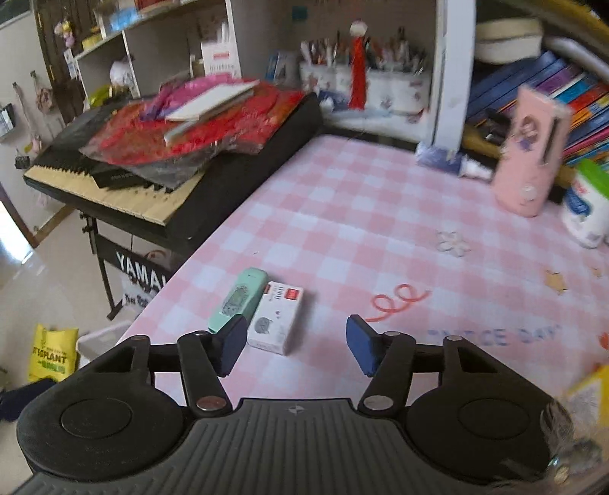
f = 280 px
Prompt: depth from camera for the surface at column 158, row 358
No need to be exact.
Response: about 8 cm

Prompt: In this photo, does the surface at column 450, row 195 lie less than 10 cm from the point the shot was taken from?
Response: no

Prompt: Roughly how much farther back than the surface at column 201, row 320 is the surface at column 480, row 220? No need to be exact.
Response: about 6 cm

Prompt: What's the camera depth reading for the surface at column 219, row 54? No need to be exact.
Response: about 51 cm

